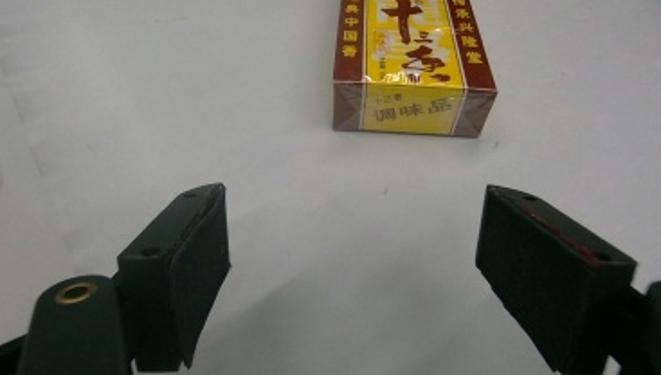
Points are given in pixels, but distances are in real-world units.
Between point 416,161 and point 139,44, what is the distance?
0.493 feet

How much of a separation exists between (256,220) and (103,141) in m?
0.075

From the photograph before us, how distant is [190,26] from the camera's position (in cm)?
20.3

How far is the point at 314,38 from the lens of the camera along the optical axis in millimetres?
197

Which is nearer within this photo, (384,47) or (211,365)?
(211,365)

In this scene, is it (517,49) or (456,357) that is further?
(517,49)

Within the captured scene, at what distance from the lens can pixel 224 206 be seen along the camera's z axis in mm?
93

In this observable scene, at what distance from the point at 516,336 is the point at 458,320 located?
0.016 meters

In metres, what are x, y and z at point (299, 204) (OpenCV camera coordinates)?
(-0.011, 0.006, 0.135)

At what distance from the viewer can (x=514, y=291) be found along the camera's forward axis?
85 millimetres

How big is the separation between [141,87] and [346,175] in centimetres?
10.4

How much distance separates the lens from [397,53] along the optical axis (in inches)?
5.90

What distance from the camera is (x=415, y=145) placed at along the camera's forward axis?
0.504ft

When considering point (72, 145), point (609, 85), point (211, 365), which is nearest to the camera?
point (211, 365)

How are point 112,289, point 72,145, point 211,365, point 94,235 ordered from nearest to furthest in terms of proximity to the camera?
point 112,289, point 211,365, point 94,235, point 72,145

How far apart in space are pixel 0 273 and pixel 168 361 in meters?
0.089

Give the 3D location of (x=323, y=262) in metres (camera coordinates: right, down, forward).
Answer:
(-0.002, 0.023, 0.122)

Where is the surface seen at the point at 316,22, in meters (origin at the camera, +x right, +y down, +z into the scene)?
(-0.008, -0.088, 0.206)

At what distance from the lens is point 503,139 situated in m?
0.156

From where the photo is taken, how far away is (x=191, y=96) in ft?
0.551

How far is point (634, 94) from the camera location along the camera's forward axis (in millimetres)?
175

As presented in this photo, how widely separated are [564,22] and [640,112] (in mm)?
71

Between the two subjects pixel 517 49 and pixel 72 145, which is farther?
pixel 517 49
